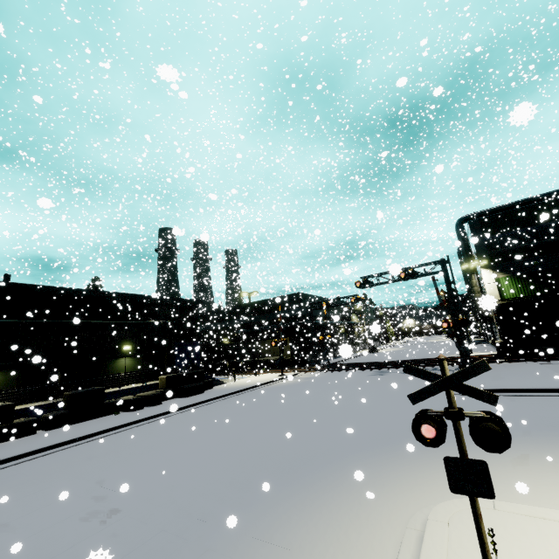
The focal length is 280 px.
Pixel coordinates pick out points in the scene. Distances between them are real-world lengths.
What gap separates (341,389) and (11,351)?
21349 millimetres

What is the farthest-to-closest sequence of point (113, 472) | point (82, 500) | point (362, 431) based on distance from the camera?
1. point (362, 431)
2. point (113, 472)
3. point (82, 500)

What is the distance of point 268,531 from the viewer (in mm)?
5586

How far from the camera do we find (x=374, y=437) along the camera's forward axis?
10.1 metres

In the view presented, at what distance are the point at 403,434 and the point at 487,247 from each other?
1181 inches

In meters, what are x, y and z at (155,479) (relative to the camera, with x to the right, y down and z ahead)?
(-3.82, 6.13, 8.58)

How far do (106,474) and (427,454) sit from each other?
33.8ft

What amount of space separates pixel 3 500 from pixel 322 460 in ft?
25.8

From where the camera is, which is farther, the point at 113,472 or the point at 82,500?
the point at 113,472

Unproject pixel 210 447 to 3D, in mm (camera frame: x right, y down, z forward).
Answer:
(-2664, 6533, 10859)

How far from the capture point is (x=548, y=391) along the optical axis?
13250 millimetres

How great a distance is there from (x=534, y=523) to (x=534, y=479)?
7.92 ft

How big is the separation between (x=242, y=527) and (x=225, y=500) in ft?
4.29

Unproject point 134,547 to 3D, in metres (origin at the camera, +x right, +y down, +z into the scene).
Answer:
(-2.87, 5.32, 5.55)

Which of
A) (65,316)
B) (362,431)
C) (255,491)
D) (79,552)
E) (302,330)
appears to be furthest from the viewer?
(302,330)

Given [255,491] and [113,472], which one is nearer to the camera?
[255,491]

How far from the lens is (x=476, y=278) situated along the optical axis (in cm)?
3219

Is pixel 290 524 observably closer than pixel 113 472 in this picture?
Yes

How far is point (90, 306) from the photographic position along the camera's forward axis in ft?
93.2

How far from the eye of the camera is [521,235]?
3000 centimetres

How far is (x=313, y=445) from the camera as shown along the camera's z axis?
991cm

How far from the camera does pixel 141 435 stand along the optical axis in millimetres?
13633

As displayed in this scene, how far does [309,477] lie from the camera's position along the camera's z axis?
766cm
